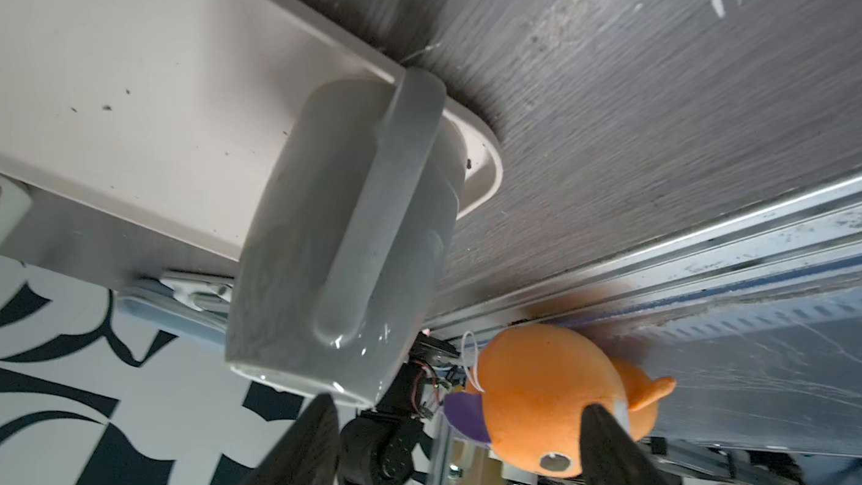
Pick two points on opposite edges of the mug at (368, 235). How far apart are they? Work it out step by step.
Actual size ≈ 7.0 cm
Opposite edges: (261, 199), (443, 260)
Size in the image = sqrt((443 - 261)^2 + (260 - 199)^2) = 192 px
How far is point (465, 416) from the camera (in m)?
0.287
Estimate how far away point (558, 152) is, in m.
0.183
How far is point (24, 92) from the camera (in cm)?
22.3
